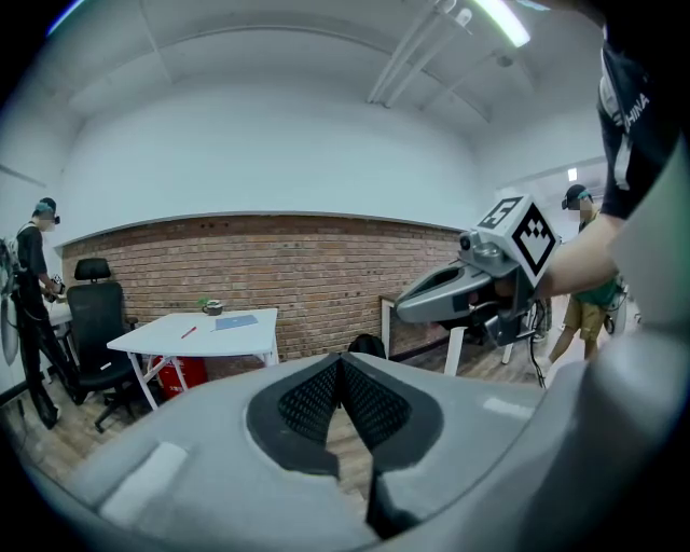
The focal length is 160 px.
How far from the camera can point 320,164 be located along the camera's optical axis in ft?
3.72

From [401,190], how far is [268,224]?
119.6 cm

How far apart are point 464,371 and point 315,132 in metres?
2.58

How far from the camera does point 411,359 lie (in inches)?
61.46

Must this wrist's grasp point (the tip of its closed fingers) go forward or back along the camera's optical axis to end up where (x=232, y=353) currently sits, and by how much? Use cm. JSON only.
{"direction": "forward", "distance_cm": 36.9}

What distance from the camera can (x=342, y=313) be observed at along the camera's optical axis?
1349 mm

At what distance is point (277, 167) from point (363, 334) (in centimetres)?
153.4

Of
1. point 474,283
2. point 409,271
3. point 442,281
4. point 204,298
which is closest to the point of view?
point 474,283

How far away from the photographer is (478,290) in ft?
0.46

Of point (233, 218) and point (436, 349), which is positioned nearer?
point (233, 218)

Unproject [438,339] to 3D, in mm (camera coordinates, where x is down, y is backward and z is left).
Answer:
(817, -1740, -1191)

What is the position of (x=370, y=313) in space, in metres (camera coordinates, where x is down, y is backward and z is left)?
(0.368, -1.431, -0.266)

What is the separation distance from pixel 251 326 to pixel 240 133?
1.43m

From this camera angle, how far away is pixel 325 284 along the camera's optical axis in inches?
51.24

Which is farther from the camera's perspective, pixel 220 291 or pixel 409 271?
pixel 409 271

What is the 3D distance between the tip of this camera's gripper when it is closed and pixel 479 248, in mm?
174

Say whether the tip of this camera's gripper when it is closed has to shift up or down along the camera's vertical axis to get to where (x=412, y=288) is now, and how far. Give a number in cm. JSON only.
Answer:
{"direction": "up", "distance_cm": 3.4}

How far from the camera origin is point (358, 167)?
1.23 meters

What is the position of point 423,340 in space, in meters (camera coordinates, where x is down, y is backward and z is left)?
(0.770, -1.658, -0.934)

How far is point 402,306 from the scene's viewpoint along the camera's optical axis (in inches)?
6.67

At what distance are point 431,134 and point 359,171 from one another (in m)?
1.35

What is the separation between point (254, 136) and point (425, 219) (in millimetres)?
1670

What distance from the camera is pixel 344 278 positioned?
135.1 cm

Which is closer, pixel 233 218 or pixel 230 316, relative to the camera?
pixel 230 316

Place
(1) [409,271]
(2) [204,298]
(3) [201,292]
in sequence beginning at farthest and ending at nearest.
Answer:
(1) [409,271] > (3) [201,292] > (2) [204,298]

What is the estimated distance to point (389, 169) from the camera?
1323 mm

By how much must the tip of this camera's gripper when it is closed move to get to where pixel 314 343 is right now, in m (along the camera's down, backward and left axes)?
(0.536, -1.170, 0.228)
